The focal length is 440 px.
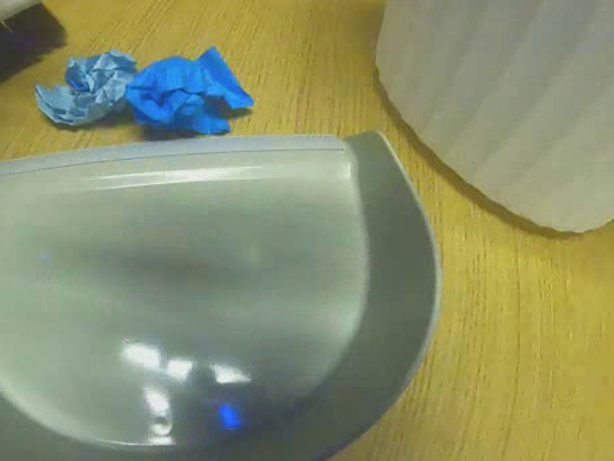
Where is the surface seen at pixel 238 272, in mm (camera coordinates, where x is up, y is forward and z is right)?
(-18, 161, -26)

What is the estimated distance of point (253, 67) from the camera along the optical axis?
23.9 cm

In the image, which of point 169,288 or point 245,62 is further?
point 245,62

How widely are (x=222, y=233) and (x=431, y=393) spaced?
0.367 feet

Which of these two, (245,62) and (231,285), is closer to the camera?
(231,285)

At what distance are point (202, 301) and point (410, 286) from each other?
0.077 meters

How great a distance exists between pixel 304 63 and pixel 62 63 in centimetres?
14.8

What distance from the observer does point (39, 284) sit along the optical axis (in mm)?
143

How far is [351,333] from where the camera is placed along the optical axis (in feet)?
0.520

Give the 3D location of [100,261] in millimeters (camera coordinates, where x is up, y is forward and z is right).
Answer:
(-13, 152, -80)

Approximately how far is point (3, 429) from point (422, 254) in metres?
0.160

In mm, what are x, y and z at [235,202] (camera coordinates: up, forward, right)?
(13, 172, -28)

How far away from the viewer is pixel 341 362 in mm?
152

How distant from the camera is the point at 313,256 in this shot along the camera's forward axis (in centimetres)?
17.0

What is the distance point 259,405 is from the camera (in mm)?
139

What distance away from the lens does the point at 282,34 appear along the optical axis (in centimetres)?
26.6

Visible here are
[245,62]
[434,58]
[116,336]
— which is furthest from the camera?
[245,62]

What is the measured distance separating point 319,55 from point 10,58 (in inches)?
7.96

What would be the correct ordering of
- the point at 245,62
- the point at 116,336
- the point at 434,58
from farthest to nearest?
the point at 245,62, the point at 434,58, the point at 116,336

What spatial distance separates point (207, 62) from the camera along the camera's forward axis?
0.664 ft

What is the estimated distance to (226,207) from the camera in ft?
0.559

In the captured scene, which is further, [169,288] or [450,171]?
[450,171]

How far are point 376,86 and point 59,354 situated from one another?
0.774 ft
